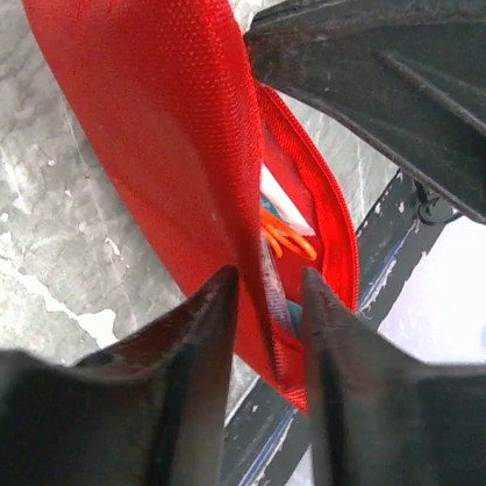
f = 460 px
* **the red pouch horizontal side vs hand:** Left.
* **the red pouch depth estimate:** 4.3 inches.
